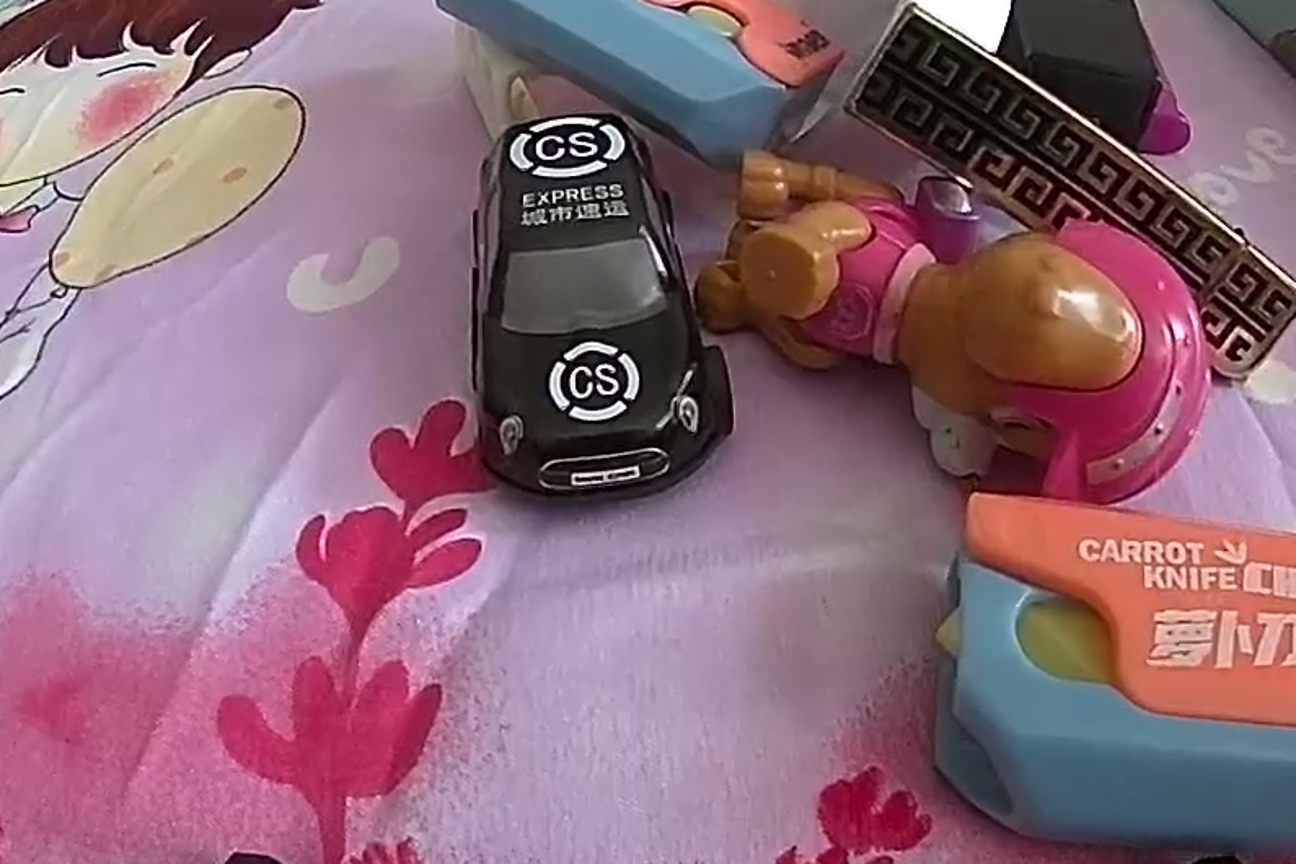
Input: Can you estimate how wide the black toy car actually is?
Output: Looks like 2.9 cm.
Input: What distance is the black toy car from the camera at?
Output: The camera is 12.5 cm from the black toy car.
